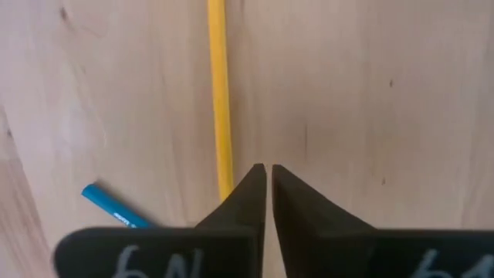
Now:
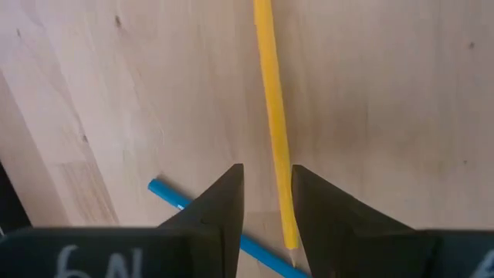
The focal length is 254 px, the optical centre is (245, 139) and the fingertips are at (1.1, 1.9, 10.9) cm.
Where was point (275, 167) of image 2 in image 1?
[219, 171]
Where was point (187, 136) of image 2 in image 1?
[129, 141]
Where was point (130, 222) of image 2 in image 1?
[57, 230]
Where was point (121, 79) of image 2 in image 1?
[62, 76]
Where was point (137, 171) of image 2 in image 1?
[71, 175]
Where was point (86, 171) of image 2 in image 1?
[7, 171]
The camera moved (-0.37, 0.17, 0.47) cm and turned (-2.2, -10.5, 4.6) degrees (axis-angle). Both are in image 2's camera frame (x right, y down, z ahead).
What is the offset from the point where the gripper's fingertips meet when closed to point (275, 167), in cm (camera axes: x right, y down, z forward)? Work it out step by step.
Match in image 1: (219, 171)
Lens distortion: small
With the camera's turn undone = (219, 171) rotated by (2.2, 10.5, -4.6) degrees = (268, 161)
Parallax in x = 268 - 275 = -7 px, too small to triangulate
Depth by eye ≈ 12.1 cm
Right of the camera = (x - centre x) × depth / focal length = (275 - 245) × 12.1 / 254 = 1.4 cm
Down from the camera = (y - centre y) × depth / focal length = (167 - 139) × 12.1 / 254 = 1.3 cm
From the fingertips = (right, down, depth) - fingertips = (1.4, 1.3, 12.1) - (1.1, 1.9, 10.9) = (0.3, -0.6, 1.2) cm
Would the fingertips close on that exact spot? maybe
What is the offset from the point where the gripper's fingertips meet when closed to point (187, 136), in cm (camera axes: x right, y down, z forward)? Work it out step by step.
Match in image 1: (129, 141)
Lens distortion: small
With the camera's turn undone = (129, 141) rotated by (2.2, 10.5, -4.6) degrees = (182, 138)
Parallax in x = 182 - 187 = -5 px, too small to triangulate
Depth by eye ≈ 13.6 cm
Right of the camera = (x - centre x) × depth / focal length = (187 - 245) × 13.6 / 254 = -3.1 cm
Down from the camera = (y - centre y) × depth / focal length = (136 - 139) × 13.6 / 254 = -0.2 cm
From the fingertips = (right, down, depth) - fingertips = (-3.1, -0.2, 13.6) - (1.1, 1.9, 10.9) = (-4.2, -2.1, 2.7) cm
Would the fingertips close on that exact spot? no
